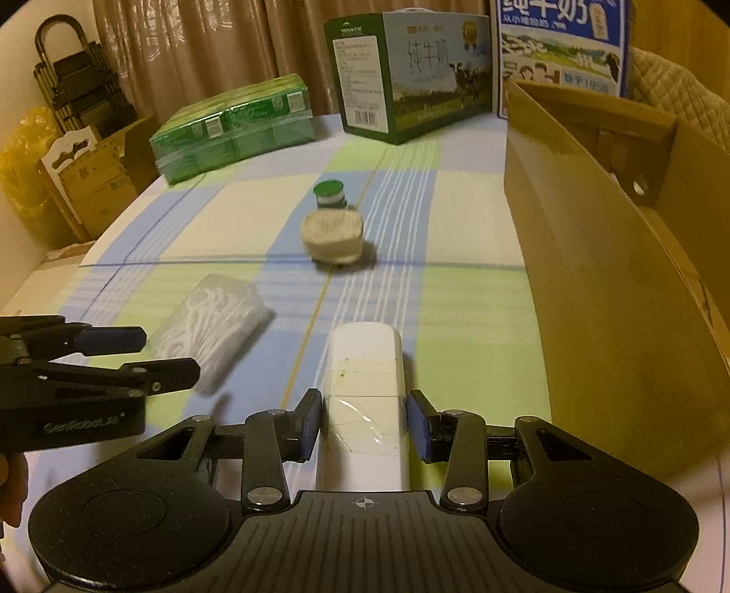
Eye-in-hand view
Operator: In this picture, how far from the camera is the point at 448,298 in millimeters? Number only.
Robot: 246
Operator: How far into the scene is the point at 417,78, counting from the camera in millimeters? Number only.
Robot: 398
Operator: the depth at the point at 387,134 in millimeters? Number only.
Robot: 445
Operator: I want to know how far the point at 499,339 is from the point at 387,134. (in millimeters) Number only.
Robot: 364
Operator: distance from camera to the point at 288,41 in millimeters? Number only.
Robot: 1021
